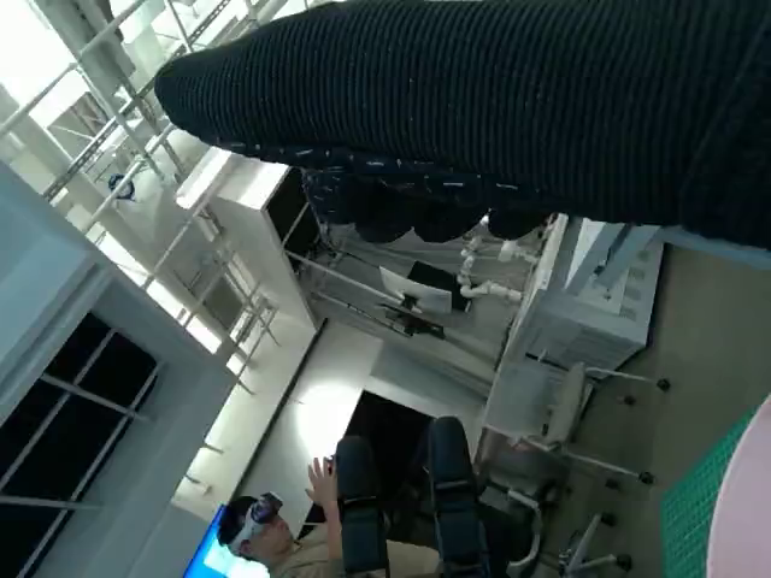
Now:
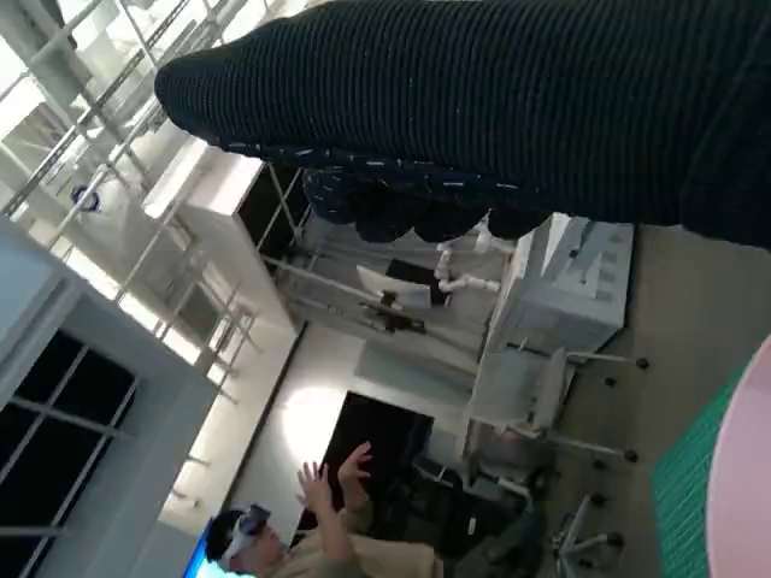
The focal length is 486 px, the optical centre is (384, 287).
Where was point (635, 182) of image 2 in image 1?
on the gripper
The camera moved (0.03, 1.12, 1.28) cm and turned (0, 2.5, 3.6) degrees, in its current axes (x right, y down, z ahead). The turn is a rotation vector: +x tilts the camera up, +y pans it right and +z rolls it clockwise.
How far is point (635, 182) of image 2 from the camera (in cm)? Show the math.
Match in image 1: it moves with the camera, so can't triangulate
Depth by eye ≈ 7.4 cm
